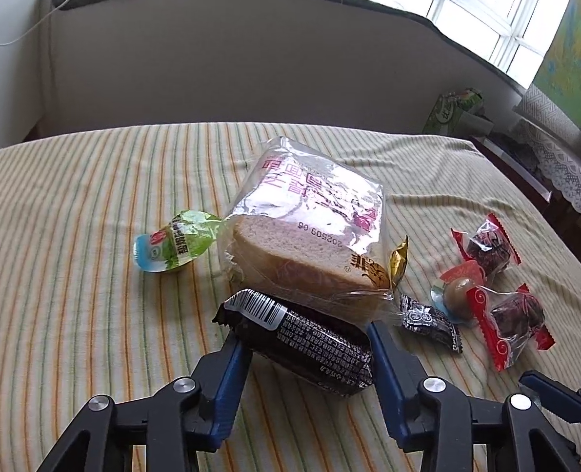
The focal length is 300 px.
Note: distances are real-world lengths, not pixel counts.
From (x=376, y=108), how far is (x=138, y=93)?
622 mm

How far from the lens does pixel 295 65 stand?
62.5 centimetres

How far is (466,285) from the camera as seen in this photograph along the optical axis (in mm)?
168

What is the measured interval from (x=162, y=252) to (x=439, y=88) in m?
0.945

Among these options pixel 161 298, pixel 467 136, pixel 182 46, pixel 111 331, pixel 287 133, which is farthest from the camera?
pixel 467 136

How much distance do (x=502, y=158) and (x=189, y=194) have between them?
0.928m

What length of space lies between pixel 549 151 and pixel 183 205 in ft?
4.332

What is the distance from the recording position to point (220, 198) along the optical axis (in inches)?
7.85

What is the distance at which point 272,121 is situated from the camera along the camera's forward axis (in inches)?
28.22

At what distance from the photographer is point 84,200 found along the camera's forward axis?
16.9 centimetres

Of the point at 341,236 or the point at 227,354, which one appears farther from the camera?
the point at 341,236

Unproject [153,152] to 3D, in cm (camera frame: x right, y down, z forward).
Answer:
(-11.2, -6.9, 22.1)

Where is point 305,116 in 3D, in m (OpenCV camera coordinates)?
(0.036, -0.309, 0.734)

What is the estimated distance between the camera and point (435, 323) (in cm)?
14.9

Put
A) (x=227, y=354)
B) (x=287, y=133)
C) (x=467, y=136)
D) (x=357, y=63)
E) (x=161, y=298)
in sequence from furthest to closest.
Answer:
(x=467, y=136) > (x=357, y=63) > (x=287, y=133) > (x=161, y=298) > (x=227, y=354)

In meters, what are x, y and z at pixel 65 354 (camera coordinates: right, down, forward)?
(-0.107, 0.053, 0.103)

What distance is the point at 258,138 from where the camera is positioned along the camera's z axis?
268mm

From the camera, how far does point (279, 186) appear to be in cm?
15.2

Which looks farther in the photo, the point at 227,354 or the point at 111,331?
the point at 111,331

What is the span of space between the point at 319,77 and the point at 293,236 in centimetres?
66.0

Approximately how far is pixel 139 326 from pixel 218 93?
2.056 ft

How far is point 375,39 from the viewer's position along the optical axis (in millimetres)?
616

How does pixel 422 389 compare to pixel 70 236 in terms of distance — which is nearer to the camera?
pixel 422 389
